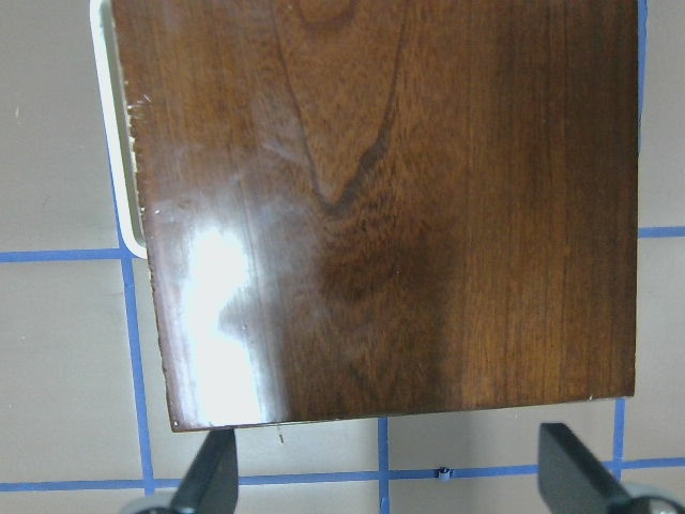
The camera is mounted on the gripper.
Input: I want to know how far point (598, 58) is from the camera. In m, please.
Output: 0.248m.
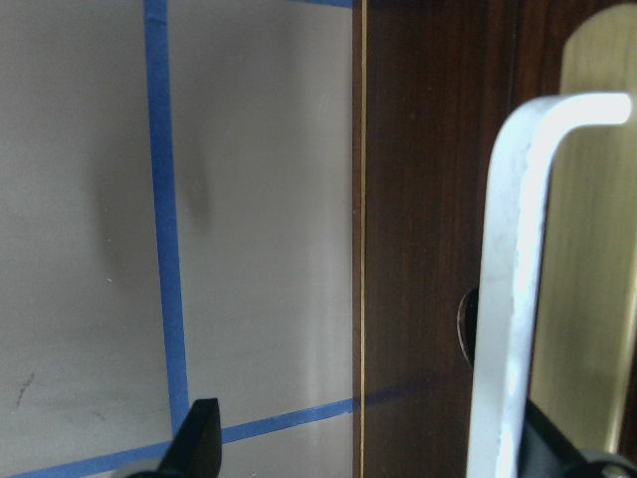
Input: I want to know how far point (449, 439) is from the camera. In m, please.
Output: 0.210m.
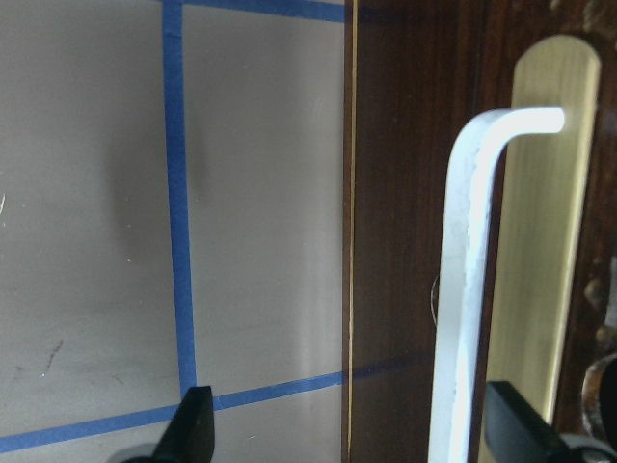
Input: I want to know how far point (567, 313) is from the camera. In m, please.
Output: 0.136m.
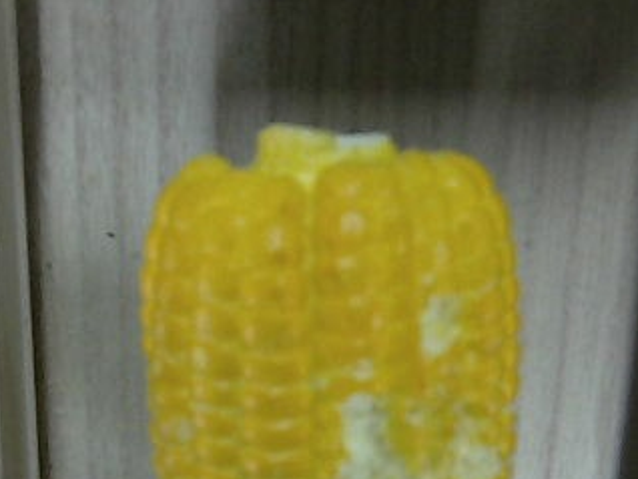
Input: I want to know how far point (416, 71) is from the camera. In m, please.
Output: 0.206m.
